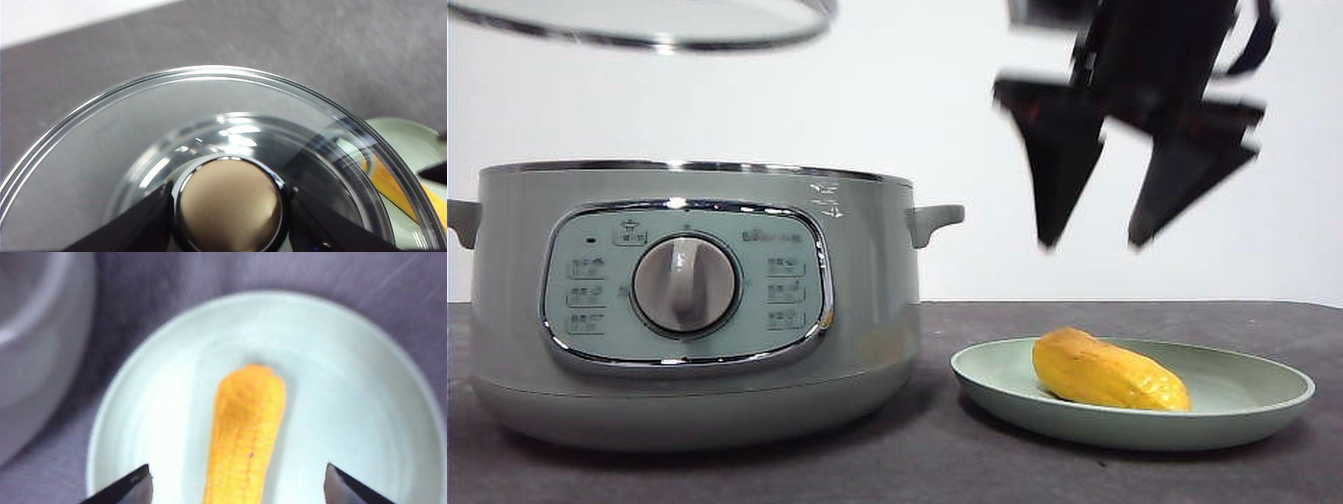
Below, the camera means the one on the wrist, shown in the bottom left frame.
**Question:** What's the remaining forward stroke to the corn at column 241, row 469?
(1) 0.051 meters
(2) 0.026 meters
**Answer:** 1

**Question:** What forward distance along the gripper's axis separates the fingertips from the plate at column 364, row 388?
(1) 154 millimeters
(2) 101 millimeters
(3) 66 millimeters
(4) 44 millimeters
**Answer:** 2

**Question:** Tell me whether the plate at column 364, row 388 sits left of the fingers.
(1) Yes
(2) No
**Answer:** 2

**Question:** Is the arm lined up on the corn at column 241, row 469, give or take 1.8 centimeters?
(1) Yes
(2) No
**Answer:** 2

